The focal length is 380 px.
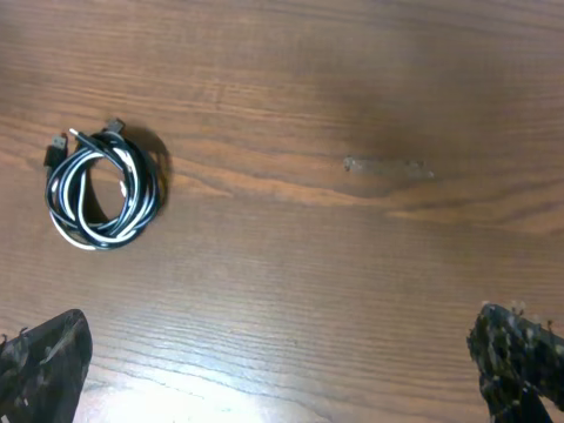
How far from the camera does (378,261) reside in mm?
337

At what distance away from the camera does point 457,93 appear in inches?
14.23

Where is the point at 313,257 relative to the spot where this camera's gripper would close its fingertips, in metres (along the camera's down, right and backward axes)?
(0.007, 0.030, -0.245)

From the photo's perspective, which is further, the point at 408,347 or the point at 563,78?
the point at 563,78

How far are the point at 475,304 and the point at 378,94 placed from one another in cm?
20.8

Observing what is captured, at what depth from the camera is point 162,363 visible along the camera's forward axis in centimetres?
32.8

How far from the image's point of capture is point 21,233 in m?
0.354

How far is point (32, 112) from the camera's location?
0.376m

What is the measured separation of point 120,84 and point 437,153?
315mm

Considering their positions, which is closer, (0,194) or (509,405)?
(509,405)

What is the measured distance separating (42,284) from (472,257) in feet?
1.272

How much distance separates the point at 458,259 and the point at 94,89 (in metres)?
0.382

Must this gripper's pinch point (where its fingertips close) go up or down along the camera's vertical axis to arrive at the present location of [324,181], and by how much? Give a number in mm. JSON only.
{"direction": "up", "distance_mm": 62}

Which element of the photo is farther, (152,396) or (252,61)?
(252,61)

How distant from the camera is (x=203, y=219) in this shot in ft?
1.147

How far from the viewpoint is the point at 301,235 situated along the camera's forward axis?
344 millimetres

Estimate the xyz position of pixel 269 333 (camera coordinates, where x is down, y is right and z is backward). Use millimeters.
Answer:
(105, -11, -330)

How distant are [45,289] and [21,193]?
98 mm

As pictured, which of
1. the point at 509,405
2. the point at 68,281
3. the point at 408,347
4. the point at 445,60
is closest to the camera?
the point at 509,405

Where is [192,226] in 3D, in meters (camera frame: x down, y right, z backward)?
(0.013, -0.083, -0.349)

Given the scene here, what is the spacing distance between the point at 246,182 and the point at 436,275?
0.188m

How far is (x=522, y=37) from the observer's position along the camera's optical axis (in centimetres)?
36.9

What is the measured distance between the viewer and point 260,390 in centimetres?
32.2

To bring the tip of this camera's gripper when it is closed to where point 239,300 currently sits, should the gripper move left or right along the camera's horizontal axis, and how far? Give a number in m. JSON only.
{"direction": "left", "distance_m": 0.036}

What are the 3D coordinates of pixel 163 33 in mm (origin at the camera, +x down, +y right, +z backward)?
(-183, -121, -385)

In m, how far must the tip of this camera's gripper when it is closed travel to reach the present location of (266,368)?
0.250

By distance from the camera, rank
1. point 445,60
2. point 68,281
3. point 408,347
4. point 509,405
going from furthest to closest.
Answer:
point 445,60, point 68,281, point 408,347, point 509,405
